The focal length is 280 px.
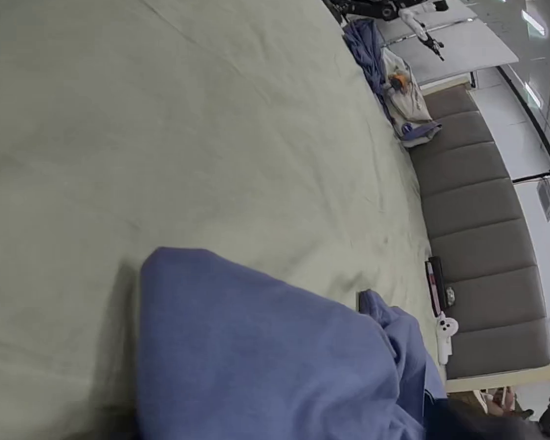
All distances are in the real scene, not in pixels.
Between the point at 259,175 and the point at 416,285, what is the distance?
456mm

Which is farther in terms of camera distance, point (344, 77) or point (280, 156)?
point (344, 77)

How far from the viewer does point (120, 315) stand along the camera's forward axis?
0.08 m

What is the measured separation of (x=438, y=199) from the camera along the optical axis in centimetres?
85.1

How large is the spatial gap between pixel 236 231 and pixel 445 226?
88.9 cm

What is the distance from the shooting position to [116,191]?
0.09 meters

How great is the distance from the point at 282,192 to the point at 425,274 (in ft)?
2.01

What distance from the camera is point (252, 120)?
0.18 meters

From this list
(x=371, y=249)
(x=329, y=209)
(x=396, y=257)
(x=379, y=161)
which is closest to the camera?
(x=329, y=209)

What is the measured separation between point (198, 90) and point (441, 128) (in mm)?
1069

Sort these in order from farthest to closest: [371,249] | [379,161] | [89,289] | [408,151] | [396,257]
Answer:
[408,151] → [379,161] → [396,257] → [371,249] → [89,289]

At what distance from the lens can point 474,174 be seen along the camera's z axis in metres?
0.79

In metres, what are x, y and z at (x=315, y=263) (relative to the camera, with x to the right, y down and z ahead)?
(0.028, 0.030, 0.188)

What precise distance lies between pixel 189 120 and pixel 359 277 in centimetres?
19.6

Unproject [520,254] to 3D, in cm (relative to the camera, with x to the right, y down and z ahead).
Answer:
(74.3, 6.8, 61.7)

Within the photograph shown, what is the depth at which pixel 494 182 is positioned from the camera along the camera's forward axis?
0.74 m

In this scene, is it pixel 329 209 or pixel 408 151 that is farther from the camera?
pixel 408 151

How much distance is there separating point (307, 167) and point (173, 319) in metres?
0.17

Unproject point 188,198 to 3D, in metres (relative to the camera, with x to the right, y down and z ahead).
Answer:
(-0.037, -0.010, 0.118)

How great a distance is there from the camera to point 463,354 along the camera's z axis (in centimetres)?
63.2

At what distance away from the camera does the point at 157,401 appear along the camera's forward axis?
2.40 inches

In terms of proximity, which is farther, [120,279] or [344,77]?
[344,77]

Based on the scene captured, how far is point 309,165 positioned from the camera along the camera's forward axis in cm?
22.6
